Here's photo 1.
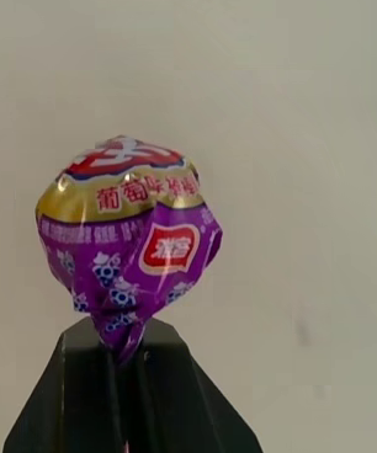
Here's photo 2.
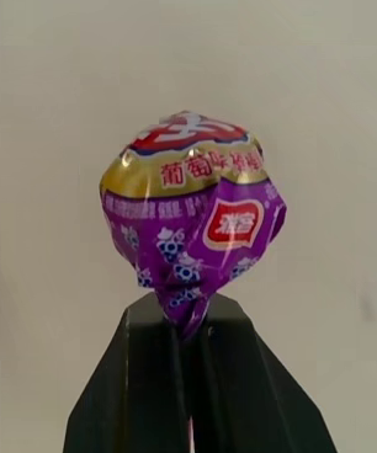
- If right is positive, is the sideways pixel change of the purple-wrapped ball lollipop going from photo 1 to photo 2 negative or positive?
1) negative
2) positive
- 2
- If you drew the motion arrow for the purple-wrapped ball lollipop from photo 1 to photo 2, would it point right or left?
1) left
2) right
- 2
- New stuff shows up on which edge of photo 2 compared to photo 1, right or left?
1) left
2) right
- 1
